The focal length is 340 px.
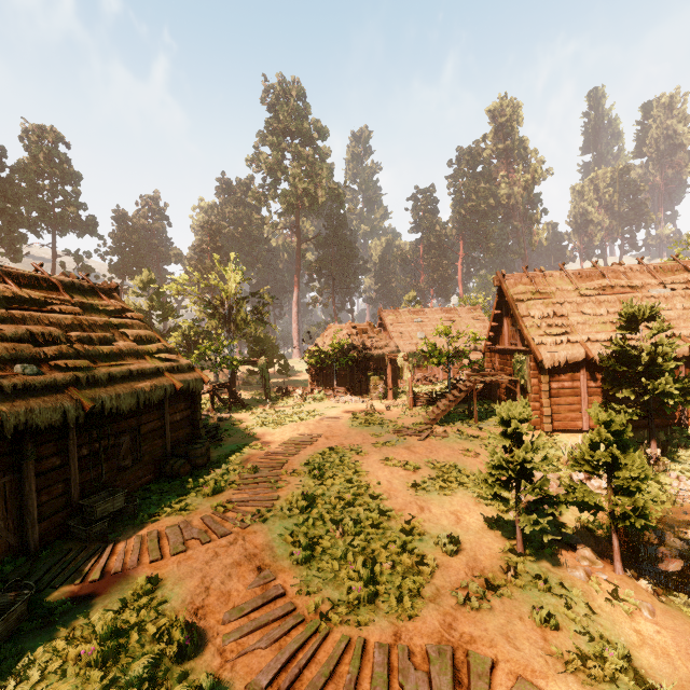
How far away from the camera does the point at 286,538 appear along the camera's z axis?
8.66 m

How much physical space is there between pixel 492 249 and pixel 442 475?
69263mm

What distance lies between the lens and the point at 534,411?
1596cm

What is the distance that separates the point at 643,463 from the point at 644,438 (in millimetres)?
9998

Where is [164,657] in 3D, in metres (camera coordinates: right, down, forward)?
(-2.90, 5.01, 5.54)

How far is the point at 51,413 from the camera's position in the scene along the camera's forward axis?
8531 mm

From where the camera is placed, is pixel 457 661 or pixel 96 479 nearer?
pixel 457 661

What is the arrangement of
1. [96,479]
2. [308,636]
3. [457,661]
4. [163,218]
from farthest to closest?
[163,218], [96,479], [308,636], [457,661]

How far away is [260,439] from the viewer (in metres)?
17.4

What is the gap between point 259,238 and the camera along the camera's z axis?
70.6 m

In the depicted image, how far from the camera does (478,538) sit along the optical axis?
895 centimetres

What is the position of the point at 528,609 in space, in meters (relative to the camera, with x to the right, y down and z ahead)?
(3.56, 5.13, 6.68)

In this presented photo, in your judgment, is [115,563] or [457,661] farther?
[115,563]

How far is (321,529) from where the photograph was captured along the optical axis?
917 cm

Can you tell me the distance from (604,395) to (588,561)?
33.0ft

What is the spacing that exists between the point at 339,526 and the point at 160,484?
23.3 feet

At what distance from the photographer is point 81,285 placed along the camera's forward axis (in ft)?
46.0

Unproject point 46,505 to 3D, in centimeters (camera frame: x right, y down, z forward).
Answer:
(-750, 403, 868)

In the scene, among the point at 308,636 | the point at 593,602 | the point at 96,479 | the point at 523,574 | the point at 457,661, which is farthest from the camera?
the point at 96,479

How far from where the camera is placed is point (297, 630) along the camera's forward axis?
20.7 feet

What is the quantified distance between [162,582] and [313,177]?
6968 cm

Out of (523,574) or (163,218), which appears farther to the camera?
(163,218)

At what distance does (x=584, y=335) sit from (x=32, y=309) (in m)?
21.4
